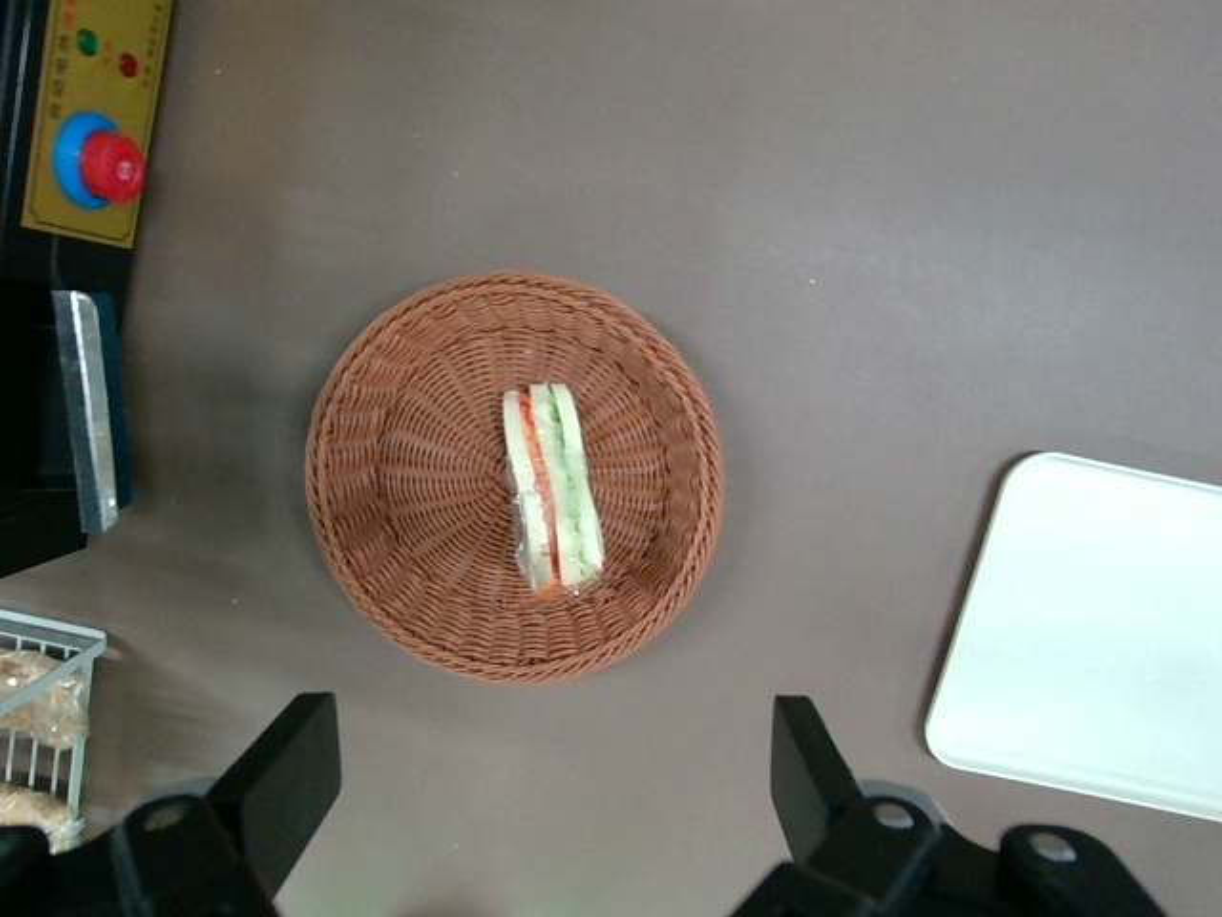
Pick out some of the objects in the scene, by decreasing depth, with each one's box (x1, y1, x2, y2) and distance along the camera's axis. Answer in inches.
- white wire basket: [0, 609, 107, 818], 24.3 in
- white tray: [926, 453, 1222, 821], 22.8 in
- plastic wrapped bread: [0, 650, 88, 749], 22.8 in
- brown wicker basket: [307, 273, 724, 682], 22.2 in
- wrapped sandwich: [502, 384, 603, 598], 18.3 in
- black machine: [0, 0, 170, 575], 17.8 in

